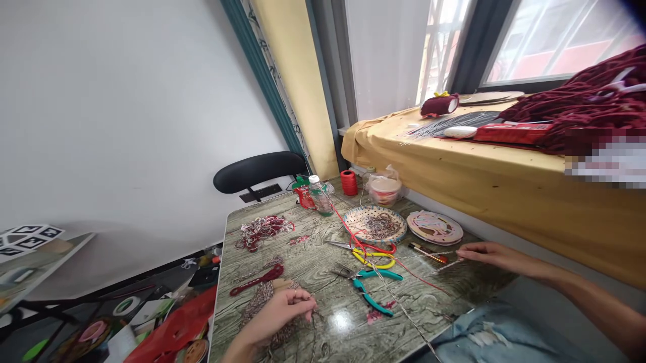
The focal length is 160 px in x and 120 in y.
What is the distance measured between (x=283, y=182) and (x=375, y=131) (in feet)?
2.52

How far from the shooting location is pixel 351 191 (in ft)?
2.17

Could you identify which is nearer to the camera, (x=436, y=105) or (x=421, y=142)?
(x=421, y=142)

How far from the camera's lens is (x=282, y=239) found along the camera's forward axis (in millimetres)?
542

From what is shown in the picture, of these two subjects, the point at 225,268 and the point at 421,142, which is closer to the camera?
the point at 421,142

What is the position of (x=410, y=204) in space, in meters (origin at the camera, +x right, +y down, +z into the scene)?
(0.316, 0.108, 0.576)

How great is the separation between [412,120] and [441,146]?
0.30 m

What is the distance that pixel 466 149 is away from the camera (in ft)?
1.02

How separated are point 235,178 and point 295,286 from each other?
0.63 metres

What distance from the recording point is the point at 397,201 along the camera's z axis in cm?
59.6

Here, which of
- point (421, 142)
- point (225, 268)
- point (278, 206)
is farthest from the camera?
point (278, 206)

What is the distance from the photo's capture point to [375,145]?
498mm

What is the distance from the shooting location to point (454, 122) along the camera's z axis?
0.46 meters

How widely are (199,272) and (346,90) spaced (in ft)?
5.33

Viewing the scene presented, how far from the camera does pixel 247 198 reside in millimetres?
1039

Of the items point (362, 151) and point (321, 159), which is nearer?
point (362, 151)

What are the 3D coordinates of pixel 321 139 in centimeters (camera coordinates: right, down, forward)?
(-0.6, -23.5, 66.4)

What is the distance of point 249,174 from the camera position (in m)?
0.79

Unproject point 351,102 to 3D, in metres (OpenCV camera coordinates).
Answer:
(0.099, -0.365, 0.550)

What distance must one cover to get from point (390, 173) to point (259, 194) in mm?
852

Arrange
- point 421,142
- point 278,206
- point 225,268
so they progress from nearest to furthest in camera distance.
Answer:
point 421,142, point 225,268, point 278,206

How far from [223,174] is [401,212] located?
790mm

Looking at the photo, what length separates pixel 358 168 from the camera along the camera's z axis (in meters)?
0.84
